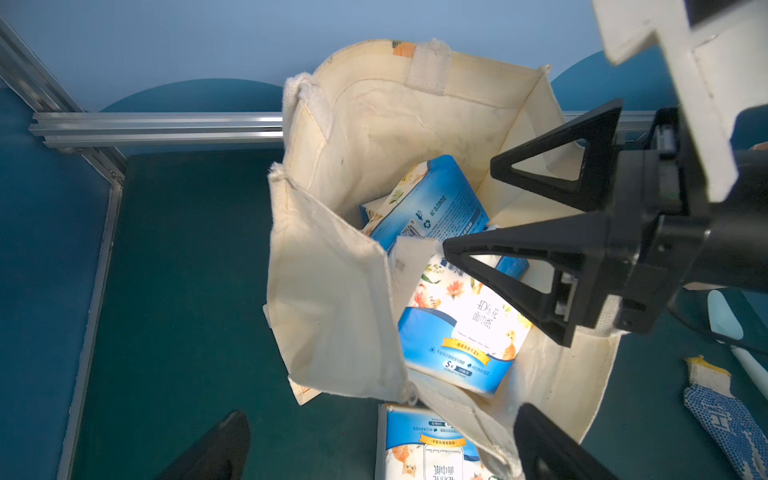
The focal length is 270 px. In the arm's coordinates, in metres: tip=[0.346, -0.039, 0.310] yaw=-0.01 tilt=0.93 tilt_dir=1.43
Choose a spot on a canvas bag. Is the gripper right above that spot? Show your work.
Canvas bag: at (396, 104)
Spot straight below the gripper: (344, 394)
Offset right in the image ≈ 0.026 m
Offset up in the image ≈ 0.231 m
Image right, in the arm's axes = (cos(yaw), sin(yaw)) = (cos(-0.01), sin(-0.01)) = (1.000, -0.010)
Image up, in the arm's axes = (-sin(yaw), cos(yaw)) = (0.010, 1.000)
Move = offset right × image right + offset up × image up = 0.026 × (1.000, -0.010) + 0.231 × (0.010, 1.000) = (0.028, 0.231) m
Target = tip + move = (0.346, -0.039) + (0.028, 0.231) = (0.374, 0.192) m
Length of the move = √(0.028² + 0.231²) = 0.233 m
Lined up (within 0.02 m)? 0.233 ≥ 0.02, so no
